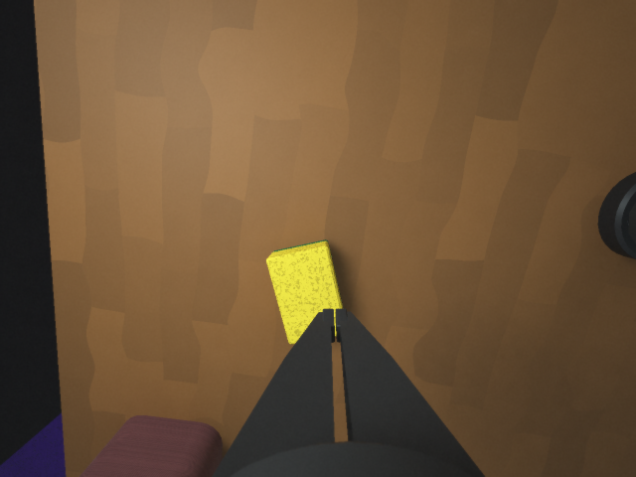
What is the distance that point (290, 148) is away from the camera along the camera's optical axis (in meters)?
0.281

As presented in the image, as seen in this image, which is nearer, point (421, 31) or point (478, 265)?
point (421, 31)

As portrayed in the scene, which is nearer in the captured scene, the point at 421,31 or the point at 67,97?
the point at 421,31

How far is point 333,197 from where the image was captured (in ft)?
0.947

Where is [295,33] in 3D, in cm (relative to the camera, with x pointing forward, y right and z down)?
(26.0, -2.1, -19.0)

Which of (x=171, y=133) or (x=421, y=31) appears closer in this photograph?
(x=421, y=31)

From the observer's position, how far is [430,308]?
1.011ft

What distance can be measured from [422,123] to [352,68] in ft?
0.279

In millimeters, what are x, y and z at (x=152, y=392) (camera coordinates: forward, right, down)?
(346, -204, 189)

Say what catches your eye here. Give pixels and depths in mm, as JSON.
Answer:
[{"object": "sponge", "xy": [303, 284], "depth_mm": 274}]

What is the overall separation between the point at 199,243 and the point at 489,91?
0.326 metres

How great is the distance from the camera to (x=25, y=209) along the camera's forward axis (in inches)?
19.13

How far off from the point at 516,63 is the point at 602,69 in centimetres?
7.7

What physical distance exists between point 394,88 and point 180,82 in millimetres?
206

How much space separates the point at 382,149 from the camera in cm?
27.7

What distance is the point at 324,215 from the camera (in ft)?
0.960

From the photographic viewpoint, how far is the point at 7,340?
1.595 feet

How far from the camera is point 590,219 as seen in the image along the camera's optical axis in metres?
0.282
